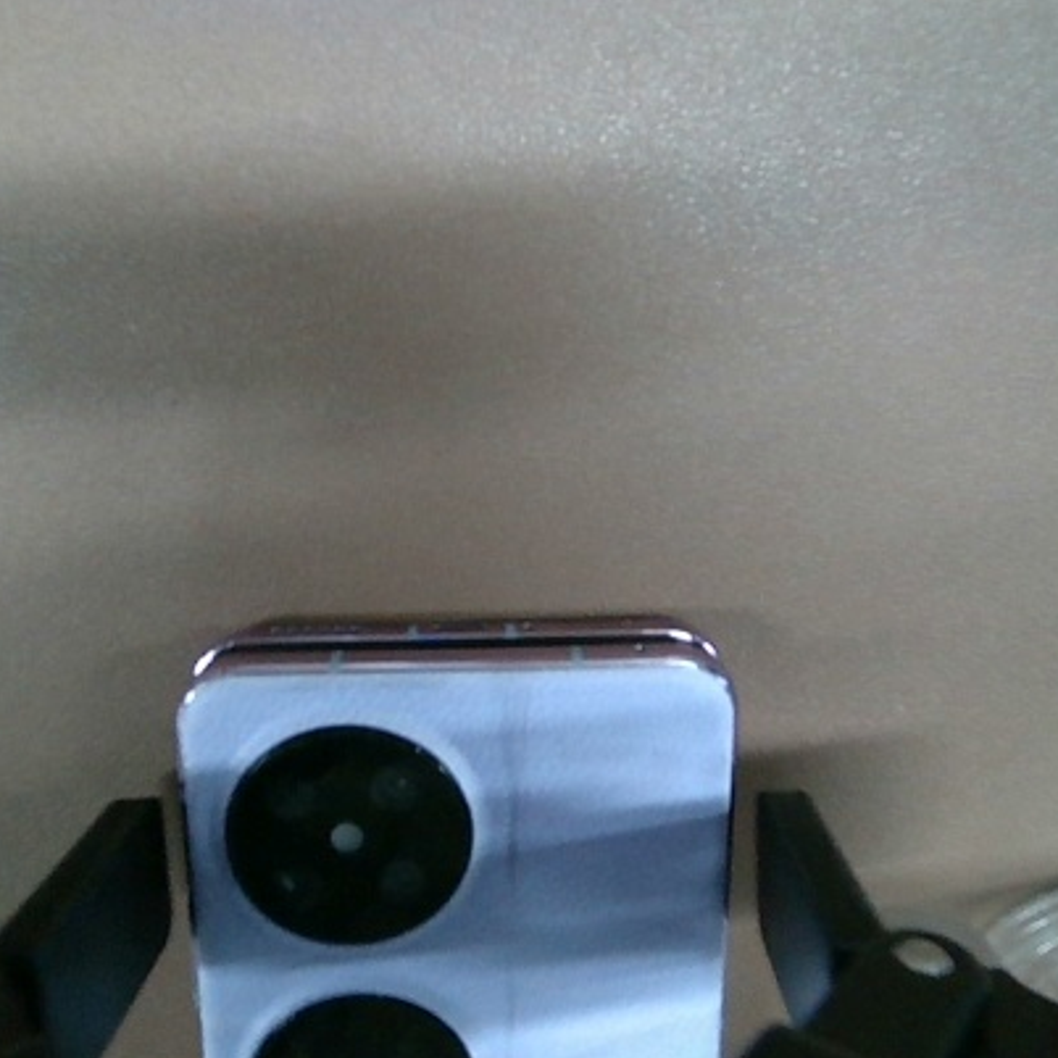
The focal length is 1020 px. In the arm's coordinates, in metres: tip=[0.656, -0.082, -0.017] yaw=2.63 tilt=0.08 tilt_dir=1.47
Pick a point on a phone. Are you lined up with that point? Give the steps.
Phone: pixel (459, 872)
Where the gripper would land: (463, 814)
Gap right in the image ≈ 0.000 m
Gap up in the image ≈ 0.007 m, after correcting for the viewing angle (in raw pixels, the point is below the landing spot)
Image right, in the arm's axes = (cos(yaw), sin(yaw)) = (cos(2.63), sin(2.63)) = (-0.872, 0.490)
Image up, in the arm's axes = (-sin(yaw), cos(yaw)) = (-0.490, -0.872)
Move = gap right · image right + gap up · image up = 0.000 · (-0.872, 0.490) + 0.007 · (-0.490, -0.872) = (-0.003, -0.006) m
Goal = tip + move = (0.656, -0.082) + (-0.003, -0.006) = (0.653, -0.088) m
Length of the move = √((-0.003)² + (-0.006)²) = 0.007 m
Lined up (within 0.02 m)? 0.007 < 0.02, so yes
